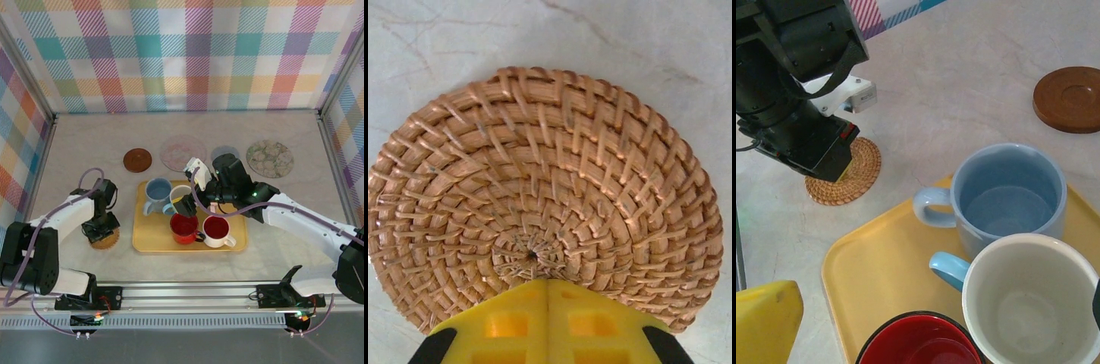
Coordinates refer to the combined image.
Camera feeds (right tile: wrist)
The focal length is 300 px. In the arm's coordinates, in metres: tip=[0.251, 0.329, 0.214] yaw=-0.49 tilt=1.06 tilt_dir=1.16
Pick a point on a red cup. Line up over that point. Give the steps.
Red cup: at (921, 342)
Spot straight below the gripper: (973, 335)
Error right in the image ~ -0.051 m
Error up in the image ~ 0.007 m (measured in the arm's xy plane; from this camera angle, the point appears below the landing spot)
Image right, in the arm's axes = (cos(yaw), sin(yaw)) = (cos(-0.49), sin(-0.49)) = (0.882, -0.471)
Image up, in the arm's axes = (-sin(yaw), cos(yaw)) = (0.471, 0.882)
Move = error right * image right + error up * image up = -0.051 * (0.882, -0.471) + 0.007 * (0.471, 0.882) = (-0.042, 0.030) m
Goal = tip + move = (0.251, 0.329) + (-0.042, 0.030) = (0.209, 0.359) m
Distance to move = sqrt((-0.042)**2 + 0.030**2) = 0.052 m
Already lined up (within 0.02 m)? 0.052 >= 0.02, so no
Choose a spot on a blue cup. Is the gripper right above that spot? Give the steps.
Blue cup: at (1011, 193)
Spot straight below the gripper: (973, 335)
Error right in the image ~ 0.042 m
Error up in the image ~ 0.146 m
Image right, in the arm's axes = (cos(yaw), sin(yaw)) = (cos(-0.49), sin(-0.49)) = (0.882, -0.471)
Image up, in the arm's axes = (-sin(yaw), cos(yaw)) = (0.471, 0.882)
Move = error right * image right + error up * image up = 0.042 * (0.882, -0.471) + 0.146 * (0.471, 0.882) = (0.106, 0.109) m
Goal = tip + move = (0.251, 0.329) + (0.106, 0.109) = (0.357, 0.438) m
Distance to move = sqrt(0.106**2 + 0.109**2) = 0.152 m
Lined up (within 0.02 m)? 0.152 >= 0.02, so no
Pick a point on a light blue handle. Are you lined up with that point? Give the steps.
Light blue handle: at (951, 269)
Spot straight below the gripper: (973, 335)
Error right in the image ~ -0.014 m
Error up in the image ~ 0.043 m
Image right, in the arm's axes = (cos(yaw), sin(yaw)) = (cos(-0.49), sin(-0.49)) = (0.882, -0.471)
Image up, in the arm's axes = (-sin(yaw), cos(yaw)) = (0.471, 0.882)
Move = error right * image right + error up * image up = -0.014 * (0.882, -0.471) + 0.043 * (0.471, 0.882) = (0.008, 0.045) m
Goal = tip + move = (0.251, 0.329) + (0.008, 0.045) = (0.259, 0.374) m
Distance to move = sqrt(0.008**2 + 0.045**2) = 0.046 m
Lined up (within 0.02 m)? 0.046 >= 0.02, so no
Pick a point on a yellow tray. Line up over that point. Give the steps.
Yellow tray: at (883, 261)
Spot straight below the gripper: (973, 335)
Error right in the image ~ -0.098 m
Error up in the image ~ 0.086 m
Image right, in the arm's axes = (cos(yaw), sin(yaw)) = (cos(-0.49), sin(-0.49)) = (0.882, -0.471)
Image up, in the arm's axes = (-sin(yaw), cos(yaw)) = (0.471, 0.882)
Move = error right * image right + error up * image up = -0.098 * (0.882, -0.471) + 0.086 * (0.471, 0.882) = (-0.046, 0.122) m
Goal = tip + move = (0.251, 0.329) + (-0.046, 0.122) = (0.205, 0.451) m
Distance to move = sqrt((-0.046)**2 + 0.122**2) = 0.130 m
Already lined up (within 0.02 m)? 0.130 >= 0.02, so no
